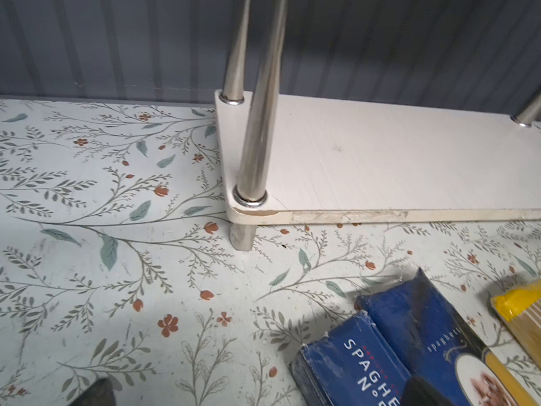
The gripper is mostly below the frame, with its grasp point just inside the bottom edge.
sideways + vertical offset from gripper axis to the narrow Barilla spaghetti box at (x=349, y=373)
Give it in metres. 0.063m to the right, then 0.085m down
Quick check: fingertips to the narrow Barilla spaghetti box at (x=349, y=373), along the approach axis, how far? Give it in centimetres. 7.3cm
